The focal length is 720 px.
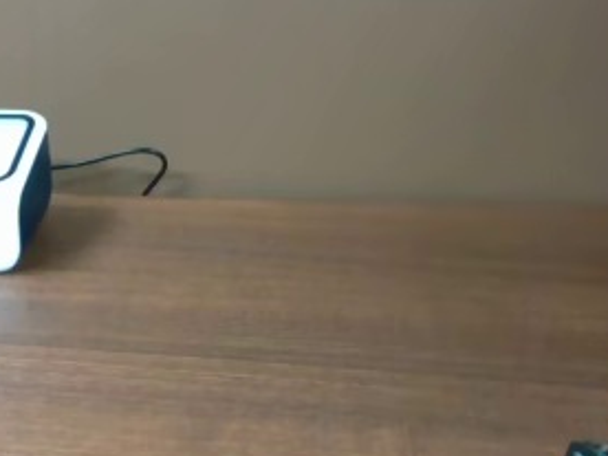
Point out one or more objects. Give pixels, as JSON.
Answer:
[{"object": "thin dark cable", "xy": [146, 150]}]

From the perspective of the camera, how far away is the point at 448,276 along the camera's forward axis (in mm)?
526

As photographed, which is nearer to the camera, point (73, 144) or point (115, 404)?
point (115, 404)

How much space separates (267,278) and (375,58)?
210mm

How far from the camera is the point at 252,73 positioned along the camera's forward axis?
59.6 cm

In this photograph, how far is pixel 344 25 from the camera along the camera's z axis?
57.9 centimetres

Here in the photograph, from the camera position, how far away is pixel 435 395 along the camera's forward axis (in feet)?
1.335

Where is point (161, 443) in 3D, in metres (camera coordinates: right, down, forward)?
(-0.072, 0.109, 0.358)

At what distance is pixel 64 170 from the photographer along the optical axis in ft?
2.077

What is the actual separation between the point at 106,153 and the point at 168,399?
304mm

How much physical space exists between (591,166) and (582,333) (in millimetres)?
217

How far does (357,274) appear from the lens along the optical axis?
0.523m

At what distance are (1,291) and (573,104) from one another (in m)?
0.473

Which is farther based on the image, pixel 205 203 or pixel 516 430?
pixel 205 203

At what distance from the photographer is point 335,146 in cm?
62.6

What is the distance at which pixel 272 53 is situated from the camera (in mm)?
588

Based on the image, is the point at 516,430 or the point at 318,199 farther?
the point at 318,199

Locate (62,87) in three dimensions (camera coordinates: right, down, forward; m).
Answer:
(-0.210, -0.123, 0.597)
